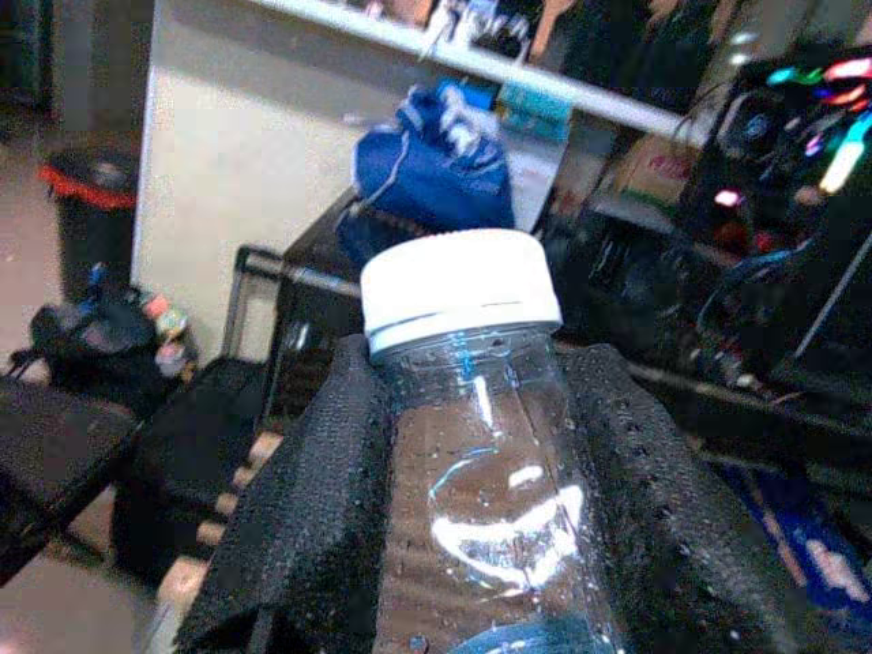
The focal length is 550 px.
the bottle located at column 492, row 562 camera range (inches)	3
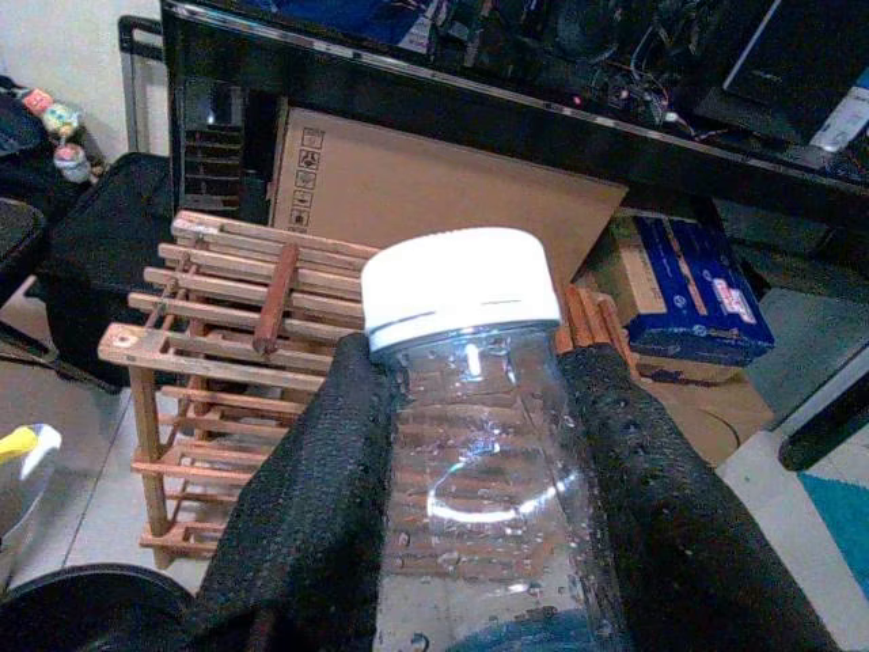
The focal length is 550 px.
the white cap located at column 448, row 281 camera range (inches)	3
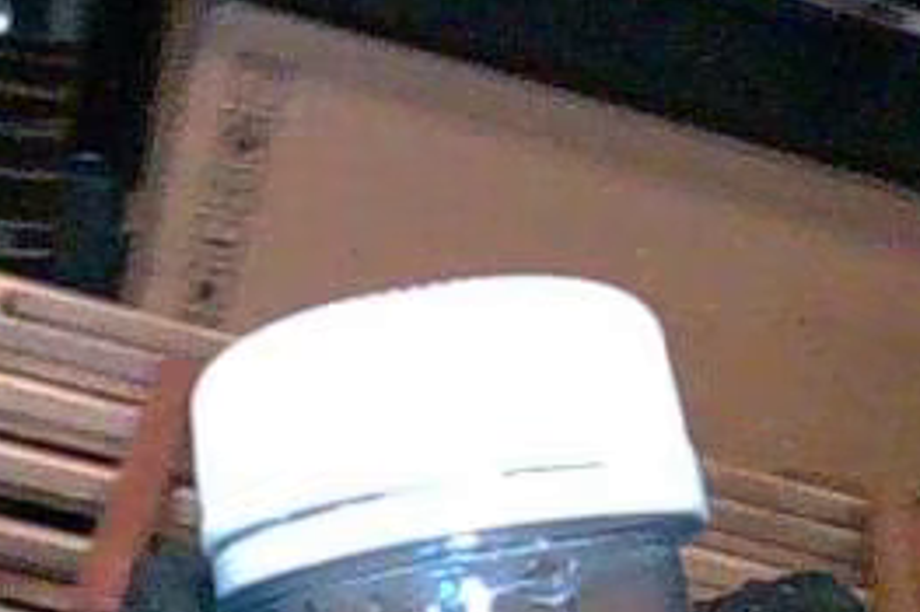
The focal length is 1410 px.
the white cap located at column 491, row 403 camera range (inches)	3
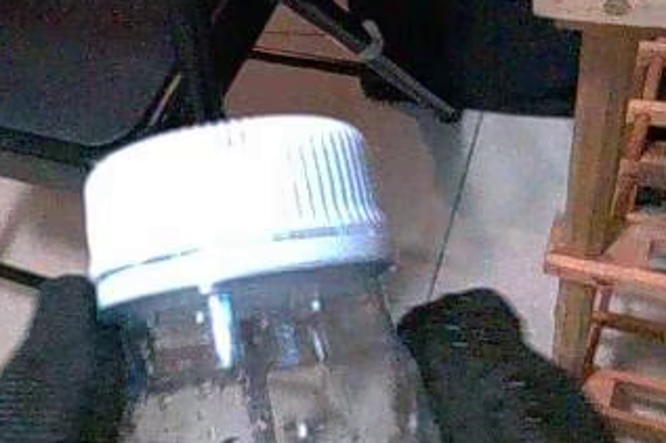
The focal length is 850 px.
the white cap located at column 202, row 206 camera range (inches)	3
